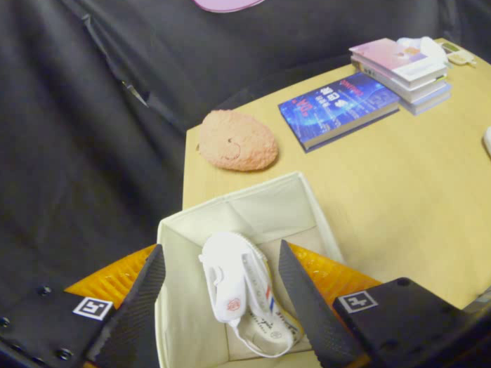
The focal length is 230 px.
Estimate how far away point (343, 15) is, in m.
0.543
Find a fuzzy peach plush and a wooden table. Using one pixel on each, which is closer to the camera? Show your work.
Fuzzy peach plush: at (237, 141), depth ≈ 44.4 cm
Wooden table: at (414, 195), depth ≈ 28.1 cm
Depths: 28.1 < 44.4
Closer to the camera: wooden table
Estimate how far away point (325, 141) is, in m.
0.443
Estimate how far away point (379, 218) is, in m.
0.291
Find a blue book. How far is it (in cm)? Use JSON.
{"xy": [336, 109], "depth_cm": 45.4}
